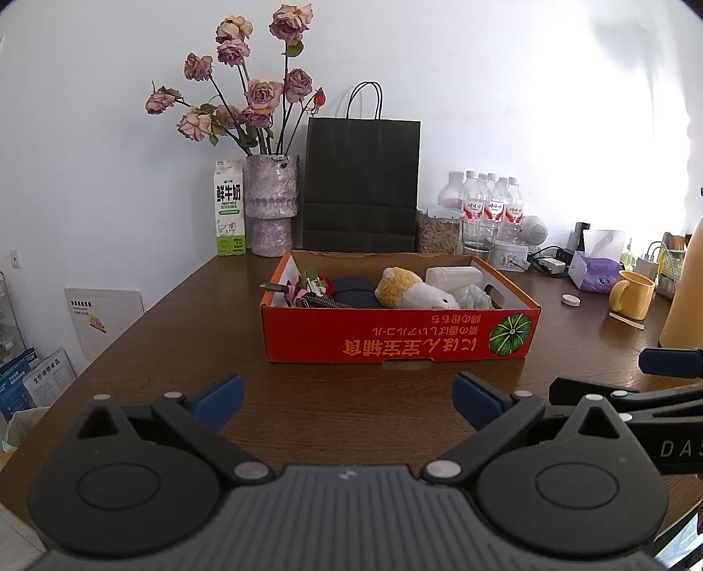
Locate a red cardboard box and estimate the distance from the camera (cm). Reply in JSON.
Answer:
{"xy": [396, 341], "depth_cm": 35.8}

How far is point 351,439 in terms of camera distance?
0.27 meters

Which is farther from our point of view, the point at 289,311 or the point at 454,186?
the point at 454,186

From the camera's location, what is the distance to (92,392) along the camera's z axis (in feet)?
0.91

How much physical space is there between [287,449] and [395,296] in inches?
10.03

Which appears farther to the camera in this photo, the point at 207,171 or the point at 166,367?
the point at 207,171

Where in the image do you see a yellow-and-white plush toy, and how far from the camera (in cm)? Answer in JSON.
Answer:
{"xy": [407, 288], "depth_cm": 43.7}

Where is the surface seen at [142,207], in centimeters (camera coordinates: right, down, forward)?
(-62.8, -26.2, 83.2)

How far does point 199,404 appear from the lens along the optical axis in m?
0.10

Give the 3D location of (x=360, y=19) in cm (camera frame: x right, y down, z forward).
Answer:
(3.1, -71.3, 63.1)

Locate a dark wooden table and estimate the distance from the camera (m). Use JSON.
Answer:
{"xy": [198, 352], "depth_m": 0.380}

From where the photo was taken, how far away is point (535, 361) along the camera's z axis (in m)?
0.38

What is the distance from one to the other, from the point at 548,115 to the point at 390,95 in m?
0.46

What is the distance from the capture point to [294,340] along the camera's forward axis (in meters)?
0.35

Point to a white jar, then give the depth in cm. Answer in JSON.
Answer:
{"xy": [453, 277], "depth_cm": 47.7}

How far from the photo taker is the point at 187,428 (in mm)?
71

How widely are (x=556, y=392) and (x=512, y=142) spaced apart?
836mm

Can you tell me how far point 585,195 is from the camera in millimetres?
784

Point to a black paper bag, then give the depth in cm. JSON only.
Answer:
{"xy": [363, 185], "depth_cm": 70.7}

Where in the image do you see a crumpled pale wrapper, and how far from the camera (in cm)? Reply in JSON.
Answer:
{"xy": [472, 297], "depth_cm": 43.8}

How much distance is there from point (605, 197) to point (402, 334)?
947 mm

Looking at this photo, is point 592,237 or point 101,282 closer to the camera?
point 592,237

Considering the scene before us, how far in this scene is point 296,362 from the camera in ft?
1.20
